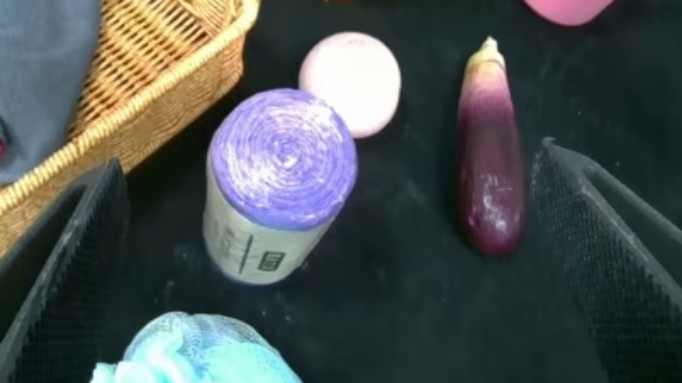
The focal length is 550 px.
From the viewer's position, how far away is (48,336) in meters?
0.08

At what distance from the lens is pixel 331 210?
9.00 inches

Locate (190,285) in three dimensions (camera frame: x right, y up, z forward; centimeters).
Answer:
(-8.6, -5.4, 30.6)

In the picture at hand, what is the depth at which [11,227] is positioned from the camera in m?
0.25

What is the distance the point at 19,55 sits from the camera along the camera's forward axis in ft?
0.97

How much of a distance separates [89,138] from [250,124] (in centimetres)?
8.6

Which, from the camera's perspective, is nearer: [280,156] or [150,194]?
[280,156]

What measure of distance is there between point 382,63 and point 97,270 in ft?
0.91

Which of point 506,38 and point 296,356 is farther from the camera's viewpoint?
point 506,38

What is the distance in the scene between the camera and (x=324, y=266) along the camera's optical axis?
0.33 metres

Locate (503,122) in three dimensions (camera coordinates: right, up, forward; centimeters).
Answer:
(10.3, 4.4, 36.6)

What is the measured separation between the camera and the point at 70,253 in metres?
0.09

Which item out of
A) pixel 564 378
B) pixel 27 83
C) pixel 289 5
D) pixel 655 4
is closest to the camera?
pixel 27 83

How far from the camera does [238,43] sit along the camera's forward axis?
30.7cm

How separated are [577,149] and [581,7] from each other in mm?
115

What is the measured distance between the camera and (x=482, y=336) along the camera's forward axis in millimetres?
345

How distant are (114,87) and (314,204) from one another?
0.18m

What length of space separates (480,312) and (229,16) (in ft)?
0.78

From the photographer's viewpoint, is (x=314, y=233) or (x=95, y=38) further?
(x=95, y=38)

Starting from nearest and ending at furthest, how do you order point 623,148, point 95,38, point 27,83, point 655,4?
point 27,83 → point 95,38 → point 623,148 → point 655,4

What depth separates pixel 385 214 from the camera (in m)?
0.35

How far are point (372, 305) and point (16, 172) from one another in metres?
0.22

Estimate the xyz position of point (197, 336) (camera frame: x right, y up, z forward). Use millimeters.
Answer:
(-64, -65, 240)
